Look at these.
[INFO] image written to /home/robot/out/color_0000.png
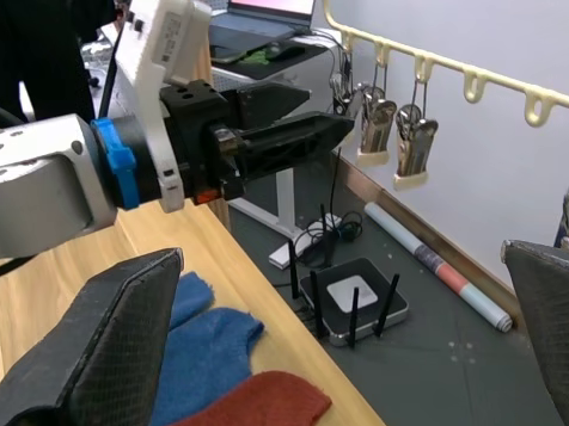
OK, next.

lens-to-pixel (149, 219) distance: 53 cm.
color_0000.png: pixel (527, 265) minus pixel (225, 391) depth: -25 cm.
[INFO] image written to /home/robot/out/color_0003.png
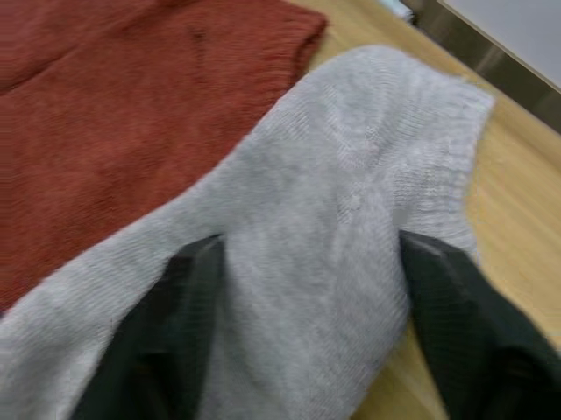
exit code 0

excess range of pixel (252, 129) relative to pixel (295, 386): 4 cm.
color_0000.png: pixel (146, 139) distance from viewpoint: 22 cm.
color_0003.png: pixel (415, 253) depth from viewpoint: 9 cm.
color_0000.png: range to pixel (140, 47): 20 cm.
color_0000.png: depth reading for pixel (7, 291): 45 cm.
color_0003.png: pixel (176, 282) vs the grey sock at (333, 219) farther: The grey sock at (333, 219).
